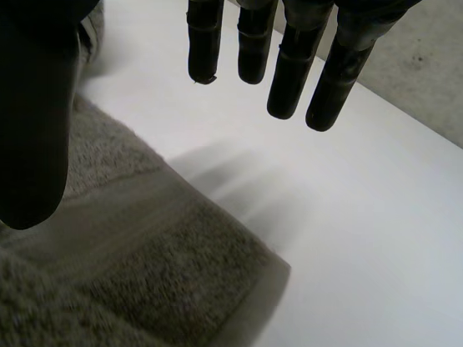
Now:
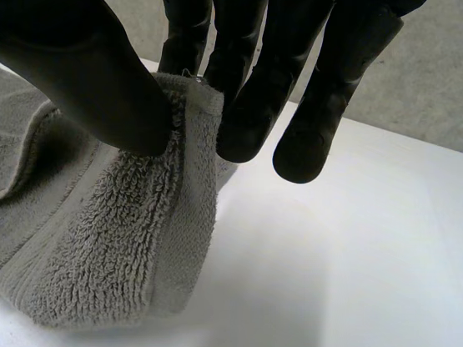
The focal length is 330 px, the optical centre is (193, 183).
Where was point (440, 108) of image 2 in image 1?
out of view
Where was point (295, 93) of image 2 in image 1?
[444, 124]
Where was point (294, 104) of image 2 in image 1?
[438, 136]
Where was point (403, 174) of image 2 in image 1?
out of view
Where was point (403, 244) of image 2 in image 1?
out of view
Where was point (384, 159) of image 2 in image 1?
out of view
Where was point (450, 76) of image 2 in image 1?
out of view
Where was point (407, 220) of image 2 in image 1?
out of view
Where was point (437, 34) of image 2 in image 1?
out of view
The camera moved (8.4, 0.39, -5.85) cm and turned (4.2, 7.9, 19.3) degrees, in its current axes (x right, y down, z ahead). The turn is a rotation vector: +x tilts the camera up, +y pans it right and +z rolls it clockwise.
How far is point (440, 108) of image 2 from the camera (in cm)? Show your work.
Match in image 1: out of view, so can't triangulate
Depth ~ 56.0 cm
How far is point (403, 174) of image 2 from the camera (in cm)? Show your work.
Match in image 1: out of view, so can't triangulate
Depth ~ 46.4 cm
